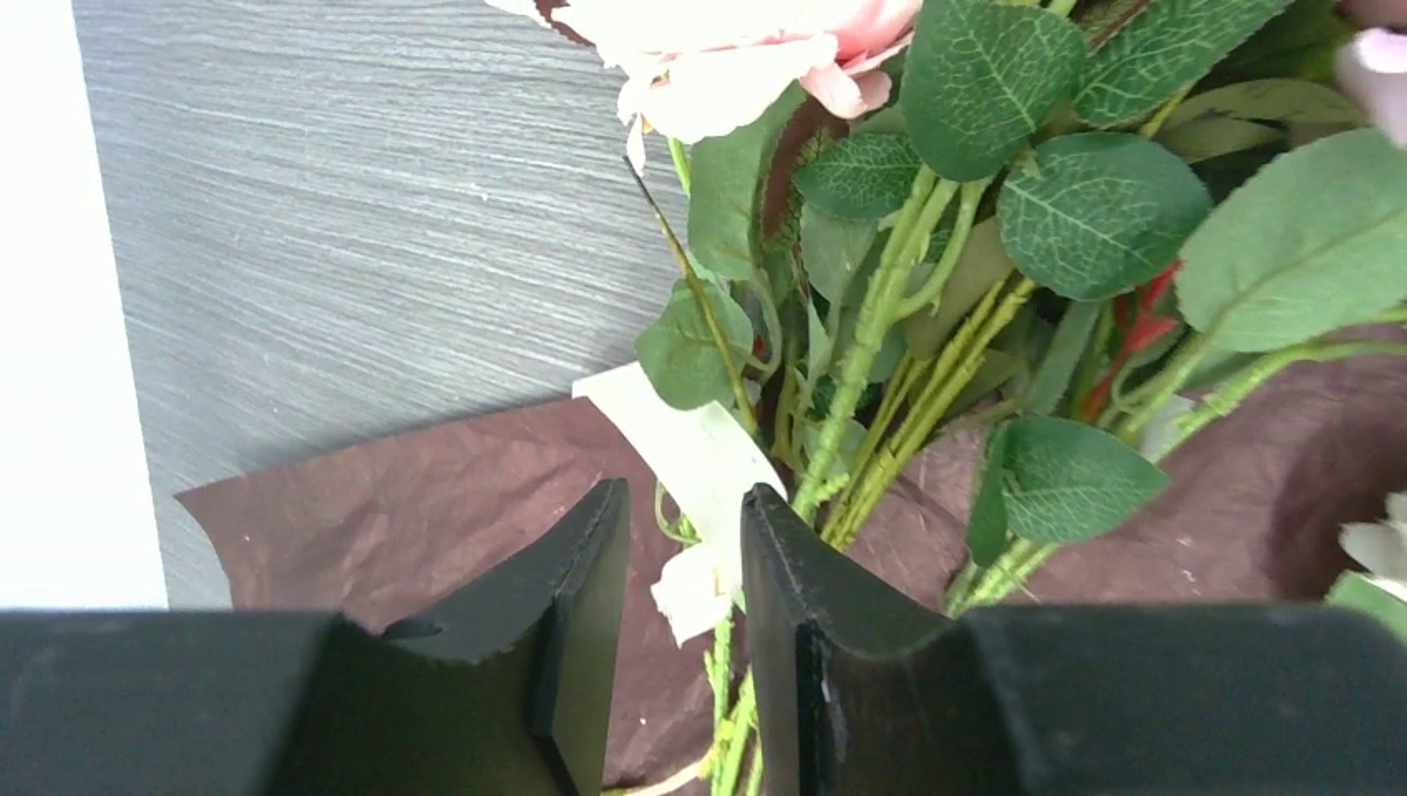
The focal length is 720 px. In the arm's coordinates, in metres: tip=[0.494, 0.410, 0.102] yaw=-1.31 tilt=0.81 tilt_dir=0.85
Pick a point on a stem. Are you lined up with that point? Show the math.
Stem: pixel (969, 198)
Where the gripper would land if it went straight down: (743, 457)
Offset right in the picture ≈ 0.046 m
Offset up in the picture ≈ 0.060 m
Picture right, in the arm's axes = (cos(yaw), sin(yaw)) = (cos(-1.31), sin(-1.31)) = (0.258, -0.966)
Picture up, in the arm's axes = (-sin(yaw), cos(yaw)) = (0.966, 0.258)
Move = offset right × picture right + offset up × picture up = 0.046 × (0.258, -0.966) + 0.060 × (0.966, 0.258) = (0.070, -0.029) m
Target = tip + move = (0.494, 0.410) + (0.070, -0.029) = (0.564, 0.381) m
Distance to move = √(0.070² + (-0.029)²) = 0.076 m
Lined up (within 0.02 m)? 0.076 ≥ 0.02, so no
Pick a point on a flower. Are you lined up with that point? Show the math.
Flower: pixel (1374, 539)
Where the gripper would land if it went straight down: (743, 457)
Offset right in the picture ≈ 0.127 m
Offset up in the picture ≈ -0.009 m
Picture right, in the arm's axes = (cos(yaw), sin(yaw)) = (cos(-1.31), sin(-1.31)) = (0.258, -0.966)
Picture up, in the arm's axes = (-sin(yaw), cos(yaw)) = (0.966, 0.258)
Move = offset right × picture right + offset up × picture up = 0.127 × (0.258, -0.966) + (-0.009) × (0.966, 0.258) = (0.024, -0.125) m
Target = tip + move = (0.494, 0.410) + (0.024, -0.125) = (0.518, 0.285) m
Distance to move = √(0.024² + (-0.125)²) = 0.127 m
Lined up (within 0.02 m)? 0.127 ≥ 0.02, so no
